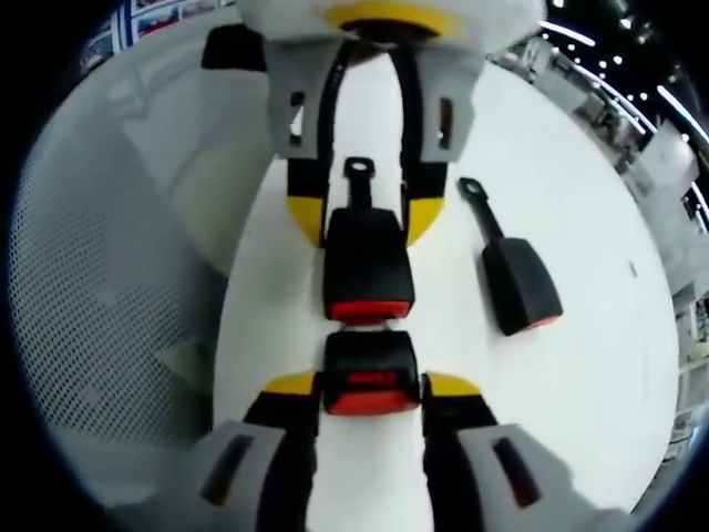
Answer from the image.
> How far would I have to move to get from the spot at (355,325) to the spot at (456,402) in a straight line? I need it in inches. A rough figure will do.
About 3 in.
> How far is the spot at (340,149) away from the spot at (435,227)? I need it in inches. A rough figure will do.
About 5 in.
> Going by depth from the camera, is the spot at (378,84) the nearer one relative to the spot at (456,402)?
No.
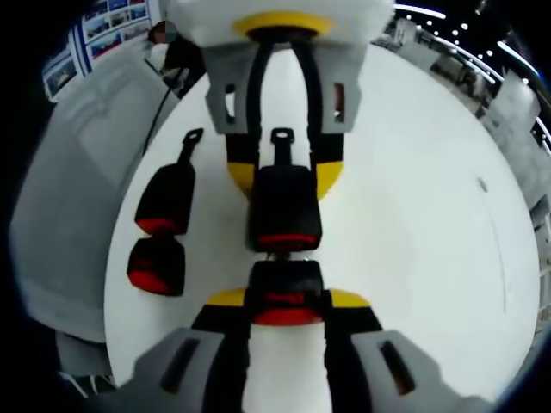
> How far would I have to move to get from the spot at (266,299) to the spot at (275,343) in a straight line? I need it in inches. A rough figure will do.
About 2 in.
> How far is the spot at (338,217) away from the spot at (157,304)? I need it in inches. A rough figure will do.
About 7 in.
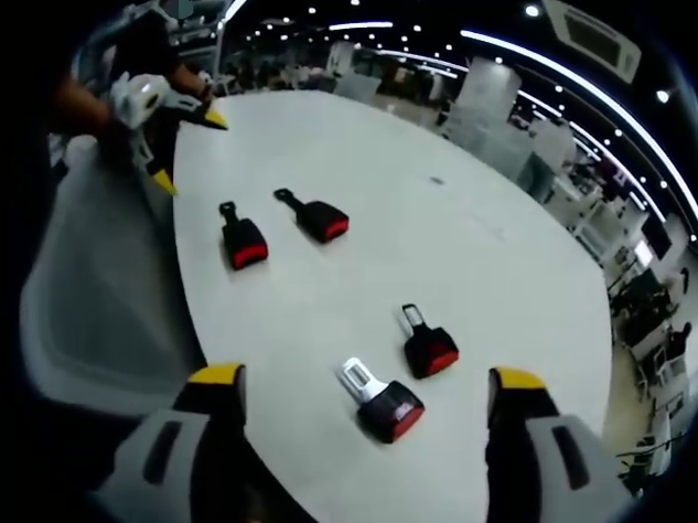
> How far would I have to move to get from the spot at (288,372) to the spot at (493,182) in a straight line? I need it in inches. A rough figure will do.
About 36 in.
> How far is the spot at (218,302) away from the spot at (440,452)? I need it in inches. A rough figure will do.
About 11 in.
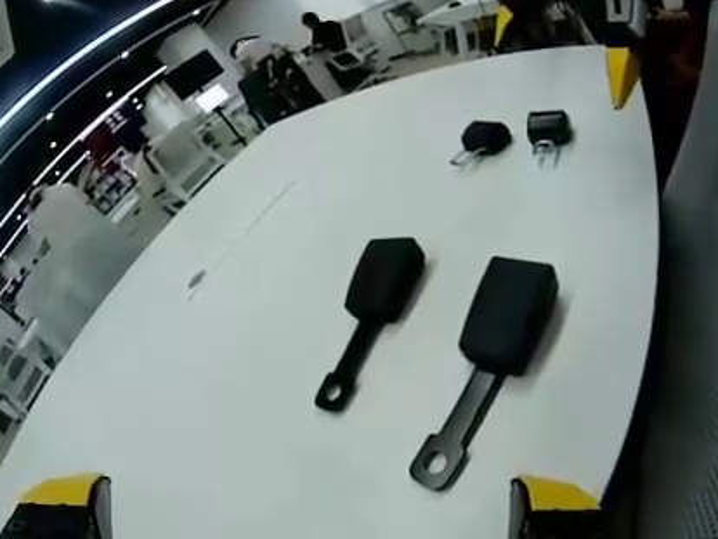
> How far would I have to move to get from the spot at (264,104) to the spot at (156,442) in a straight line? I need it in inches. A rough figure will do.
About 120 in.
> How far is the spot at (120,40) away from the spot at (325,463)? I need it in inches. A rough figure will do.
About 260 in.
